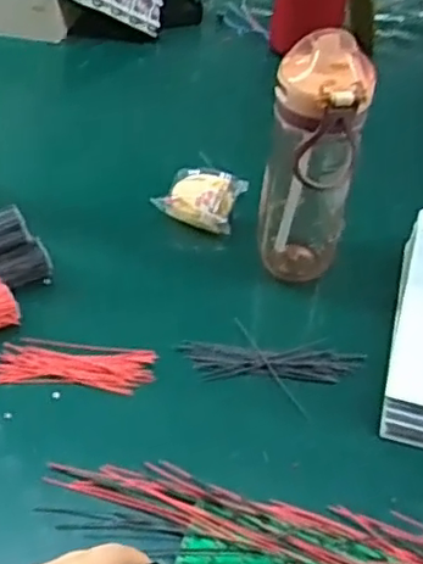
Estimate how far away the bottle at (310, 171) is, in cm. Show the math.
Edges: (334, 28), (293, 283)
Actual size ~ 21.4 cm
Size in the image = sqrt((334 - 293)**2 + (283 - 28)**2) = 258 px
Focal length ~ 760 px
Distance = focal length * actual size / size in the image = 760 * 21.4 / 258 = 63.0 cm
